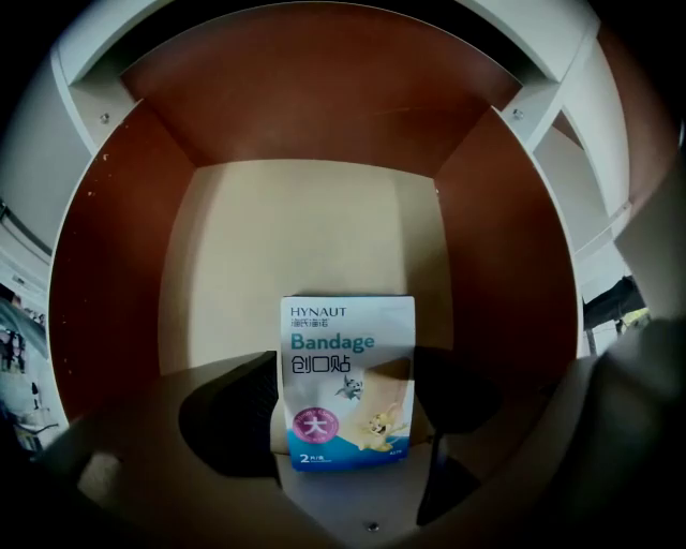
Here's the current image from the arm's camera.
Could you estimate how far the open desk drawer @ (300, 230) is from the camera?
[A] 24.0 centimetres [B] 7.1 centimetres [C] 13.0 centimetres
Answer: [C] 13.0 centimetres
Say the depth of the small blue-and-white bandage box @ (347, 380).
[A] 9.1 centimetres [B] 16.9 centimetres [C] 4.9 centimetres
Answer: [A] 9.1 centimetres
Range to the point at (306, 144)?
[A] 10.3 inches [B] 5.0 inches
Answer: [B] 5.0 inches
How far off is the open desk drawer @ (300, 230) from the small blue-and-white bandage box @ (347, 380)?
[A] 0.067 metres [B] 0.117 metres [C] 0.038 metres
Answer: [B] 0.117 metres
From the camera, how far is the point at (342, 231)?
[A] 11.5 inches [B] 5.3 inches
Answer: [B] 5.3 inches
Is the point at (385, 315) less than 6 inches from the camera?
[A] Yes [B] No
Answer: [A] Yes
